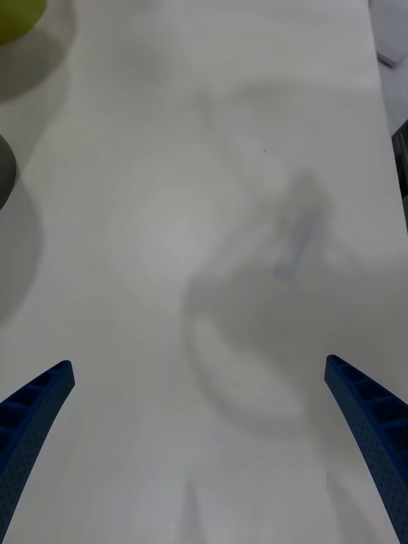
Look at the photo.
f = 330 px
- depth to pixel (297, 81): 40 centimeters
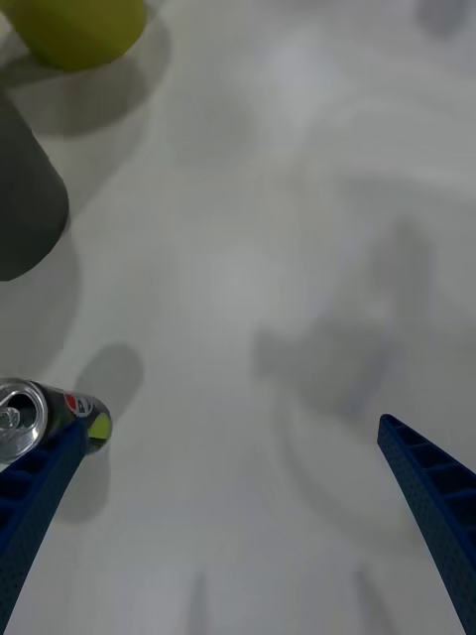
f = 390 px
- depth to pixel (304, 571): 29 centimeters
